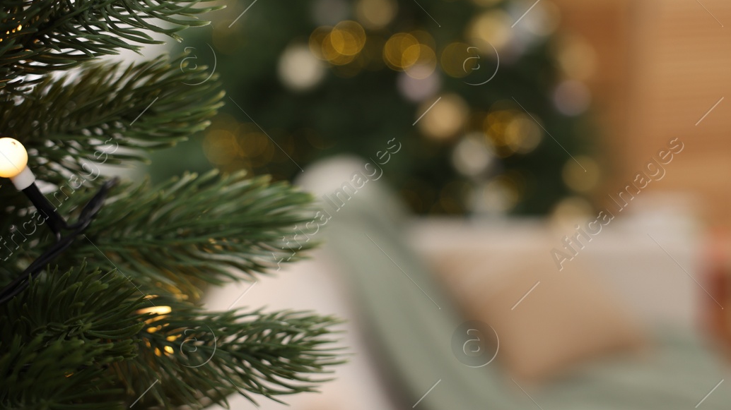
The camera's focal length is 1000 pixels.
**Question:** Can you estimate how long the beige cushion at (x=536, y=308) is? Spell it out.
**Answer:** Forty-four centimetres.

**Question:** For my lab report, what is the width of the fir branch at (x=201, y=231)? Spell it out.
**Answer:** Five centimetres.

